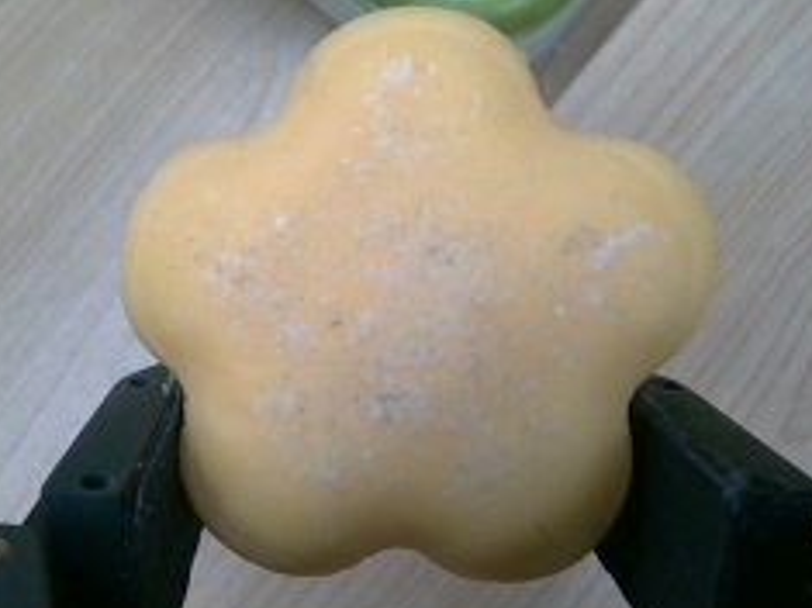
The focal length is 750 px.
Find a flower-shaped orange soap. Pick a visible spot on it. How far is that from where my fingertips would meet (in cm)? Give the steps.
Where the fingertips would meet: pixel (385, 421), depth ≈ 11.2 cm
Flower-shaped orange soap: pixel (423, 260), depth ≈ 6.6 cm
Forward = object depth - fingertip depth = 6.6 - 11.2 = -4.6 cm
Right of the fingertips ≈ -0.1 cm
Down from the fingertips ≈ -1.5 cm
Total distance = sqrt(forward^2 + right^2 + down^2) = sqrt((-4.6)^2 + (-0.1)^2 + (-1.5)^2) = 4.8 cm
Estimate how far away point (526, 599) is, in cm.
16.2
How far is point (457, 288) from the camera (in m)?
0.066
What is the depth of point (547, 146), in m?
0.066
